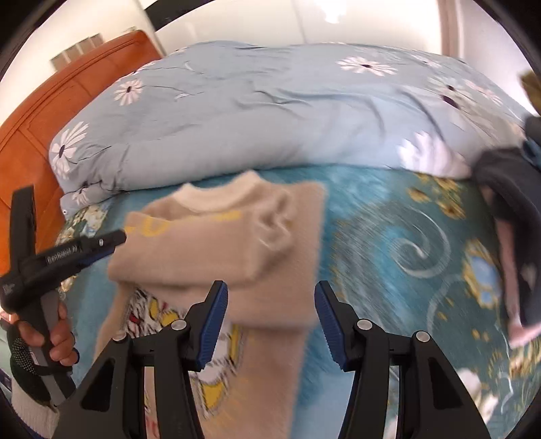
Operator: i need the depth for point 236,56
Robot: Roughly 79.9 centimeters.
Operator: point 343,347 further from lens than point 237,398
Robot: No.
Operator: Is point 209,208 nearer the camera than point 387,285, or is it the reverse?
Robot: Point 387,285.
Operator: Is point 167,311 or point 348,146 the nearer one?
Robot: Point 167,311.
